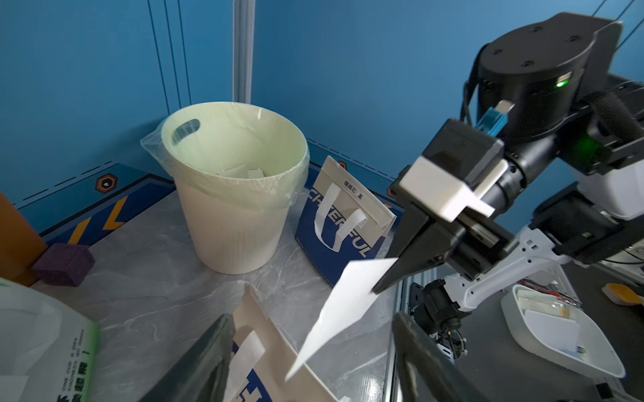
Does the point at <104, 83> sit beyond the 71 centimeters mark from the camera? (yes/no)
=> no
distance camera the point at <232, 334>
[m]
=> Approximately 0.095 meters.
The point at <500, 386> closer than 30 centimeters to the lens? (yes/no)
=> no
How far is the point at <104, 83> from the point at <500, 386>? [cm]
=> My estimate is 104.0 centimeters.
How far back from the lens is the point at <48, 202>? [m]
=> 0.430 meters from the camera.
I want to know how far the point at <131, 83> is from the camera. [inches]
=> About 18.9 inches.
